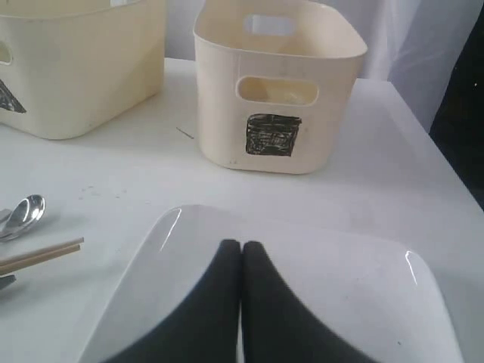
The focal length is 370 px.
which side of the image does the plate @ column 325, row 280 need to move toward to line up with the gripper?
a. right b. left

b.

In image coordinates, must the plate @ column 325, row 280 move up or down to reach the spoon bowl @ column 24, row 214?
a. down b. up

b.

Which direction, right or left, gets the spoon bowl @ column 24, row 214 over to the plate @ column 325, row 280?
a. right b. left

a.

